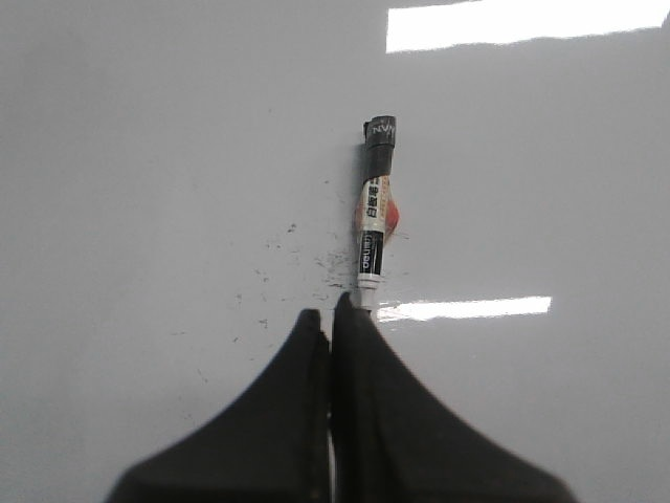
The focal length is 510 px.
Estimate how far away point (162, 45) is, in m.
0.39
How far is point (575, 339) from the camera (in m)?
0.34
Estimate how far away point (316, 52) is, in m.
0.39
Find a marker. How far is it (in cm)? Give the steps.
Location: (373, 214)
Opposite edges: (376, 116), (376, 287)
Size in the image = 287 − 116 = 171 px
Physical size ≈ 11.5 cm
Depth = focal length × physical size ÷ size in the image = 510 × 11.5 ÷ 171 = 34.3 cm
